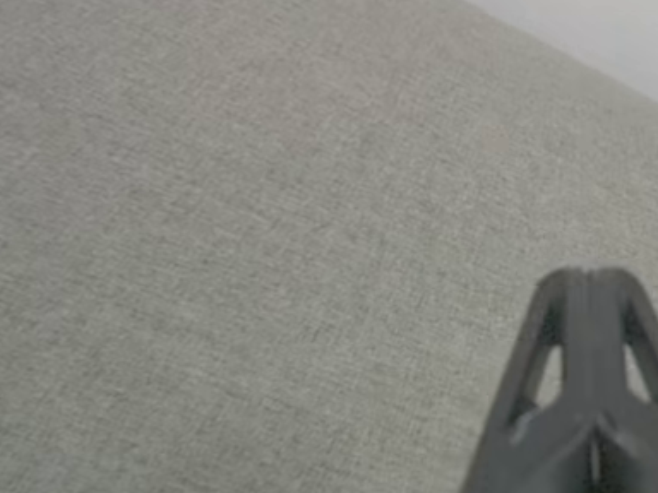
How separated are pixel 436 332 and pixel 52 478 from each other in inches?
4.15

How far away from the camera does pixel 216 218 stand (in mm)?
276

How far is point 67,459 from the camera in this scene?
21.5 centimetres

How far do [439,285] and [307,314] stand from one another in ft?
0.15

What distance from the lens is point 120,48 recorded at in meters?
0.33

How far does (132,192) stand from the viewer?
278 millimetres

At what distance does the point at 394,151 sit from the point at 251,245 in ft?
0.26

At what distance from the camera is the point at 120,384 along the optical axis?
9.05 inches

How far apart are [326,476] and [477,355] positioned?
61mm

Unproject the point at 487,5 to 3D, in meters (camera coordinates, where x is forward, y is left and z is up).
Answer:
(0.620, -0.113, 0.182)

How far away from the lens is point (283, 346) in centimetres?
24.8

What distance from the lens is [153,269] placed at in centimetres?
25.7

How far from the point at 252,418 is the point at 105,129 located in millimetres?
114

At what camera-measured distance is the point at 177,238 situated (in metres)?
0.27

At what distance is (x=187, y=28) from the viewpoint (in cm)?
35.3

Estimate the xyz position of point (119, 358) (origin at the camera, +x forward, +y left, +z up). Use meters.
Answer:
(0.235, 0.050, -0.027)

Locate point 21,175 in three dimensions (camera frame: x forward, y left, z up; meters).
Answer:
(0.272, 0.084, 0.021)
